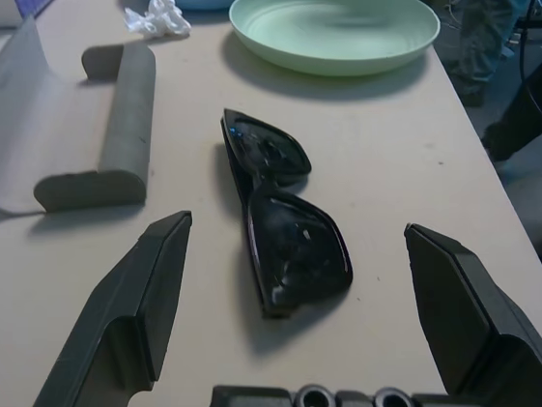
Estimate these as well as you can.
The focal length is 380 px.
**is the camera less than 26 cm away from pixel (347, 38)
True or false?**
false

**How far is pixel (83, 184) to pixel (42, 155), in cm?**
7.7 cm

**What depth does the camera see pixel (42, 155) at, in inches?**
11.0 in

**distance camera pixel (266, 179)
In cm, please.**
23.7 cm

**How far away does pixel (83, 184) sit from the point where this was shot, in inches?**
9.1 in

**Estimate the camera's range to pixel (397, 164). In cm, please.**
27.6 cm

